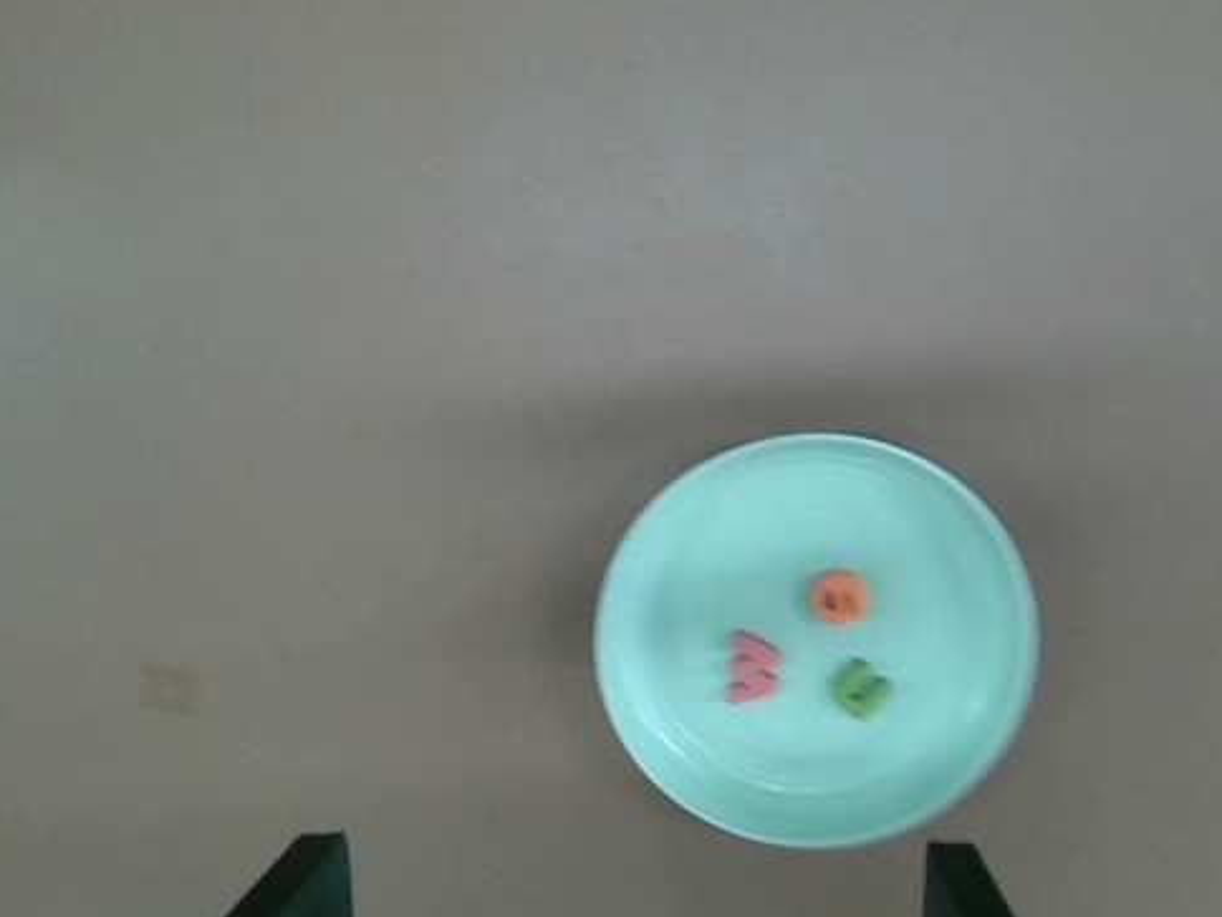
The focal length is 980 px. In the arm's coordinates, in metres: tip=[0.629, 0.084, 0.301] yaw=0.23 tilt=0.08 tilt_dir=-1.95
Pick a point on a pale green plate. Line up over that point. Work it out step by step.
Pale green plate: pixel (935, 567)
Going straight down, the gripper lands at: (710, 516)
Offset right in the picture ~ 0.104 m
Offset up in the picture ~ -0.024 m
Picture right, in the arm's axes = (cos(yaw), sin(yaw)) = (cos(0.23), sin(0.23)) = (0.974, 0.228)
Picture up, in the arm's axes = (-sin(yaw), cos(yaw)) = (-0.228, 0.974)
Move = offset right * picture right + offset up * picture up = 0.104 * (0.974, 0.228) + (-0.024) * (-0.228, 0.974) = (0.107, 0.000) m
Goal = tip + move = (0.629, 0.084) + (0.107, 0.000) = (0.736, 0.084) m
Length of the move = sqrt(0.107**2 + 0.000**2) = 0.107 m
Lined up before the move (within 0.02 m)? 0.107 >= 0.02, so no
